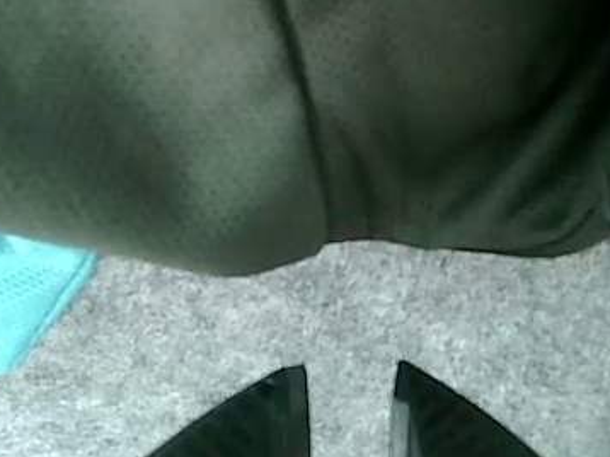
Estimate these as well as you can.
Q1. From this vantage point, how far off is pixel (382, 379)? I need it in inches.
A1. approx. 6.9 inches

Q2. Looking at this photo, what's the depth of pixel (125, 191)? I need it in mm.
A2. approx. 94 millimetres

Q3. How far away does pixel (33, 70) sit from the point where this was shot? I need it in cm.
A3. approx. 8.6 centimetres

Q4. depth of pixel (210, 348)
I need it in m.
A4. approx. 0.174 metres

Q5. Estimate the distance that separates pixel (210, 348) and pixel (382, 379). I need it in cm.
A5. approx. 4.0 centimetres

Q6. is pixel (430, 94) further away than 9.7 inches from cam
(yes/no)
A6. no

